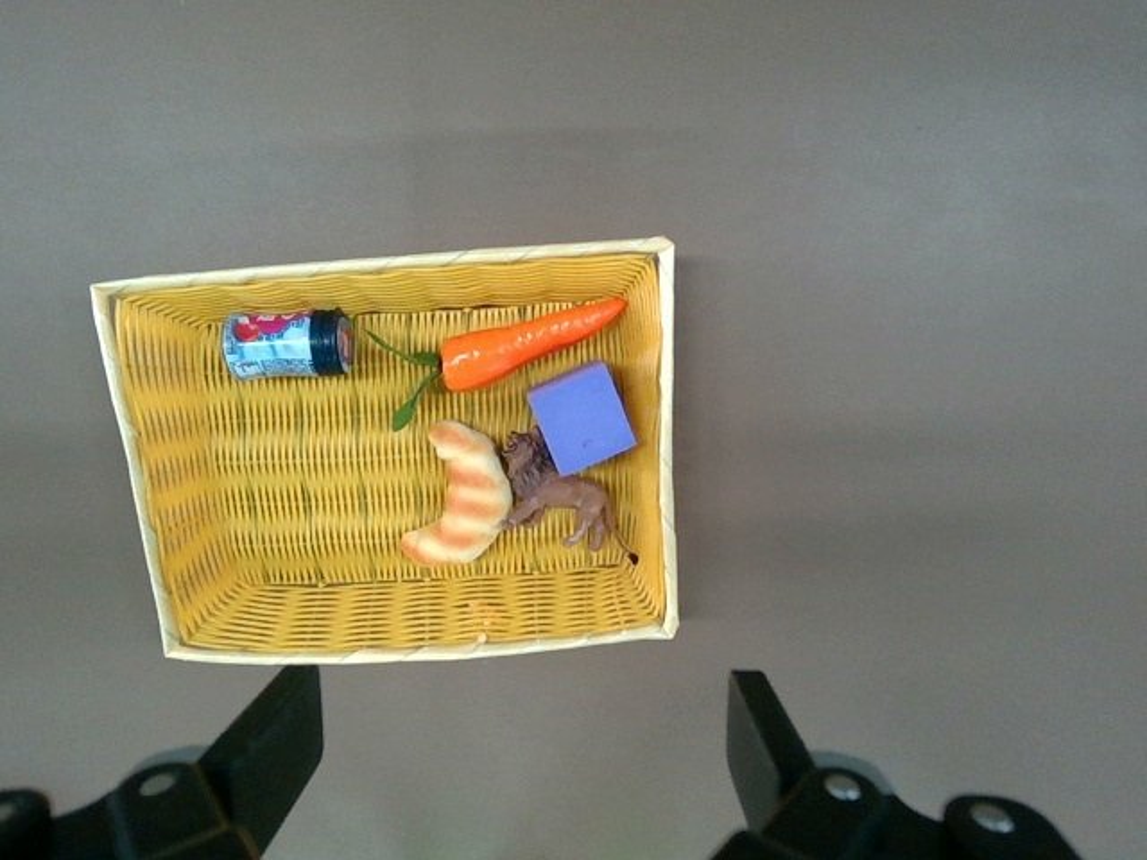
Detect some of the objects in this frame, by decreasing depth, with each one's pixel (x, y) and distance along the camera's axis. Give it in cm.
- yellow wicker basket: [273, 515], 55.4 cm
- brown lion figurine: [536, 484], 52.3 cm
- toy croissant: [477, 497], 51.7 cm
- orange toy carrot: [465, 362], 49.3 cm
- purple block: [579, 414], 49.0 cm
- blue cylindrical container: [307, 343], 47.9 cm

